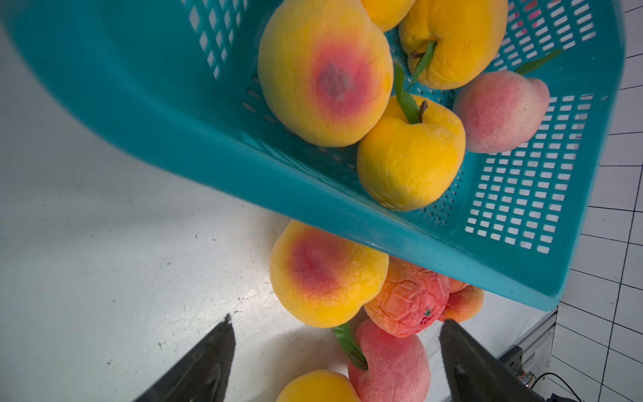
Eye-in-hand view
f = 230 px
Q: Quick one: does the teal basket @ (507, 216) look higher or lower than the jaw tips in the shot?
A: higher
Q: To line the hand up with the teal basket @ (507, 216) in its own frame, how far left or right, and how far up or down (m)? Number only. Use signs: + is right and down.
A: [0.196, 0.039]
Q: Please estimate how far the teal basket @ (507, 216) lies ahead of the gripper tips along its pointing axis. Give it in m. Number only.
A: 0.152
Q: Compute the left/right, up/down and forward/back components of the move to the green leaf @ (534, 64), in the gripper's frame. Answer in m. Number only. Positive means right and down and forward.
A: [0.215, -0.101, 0.209]
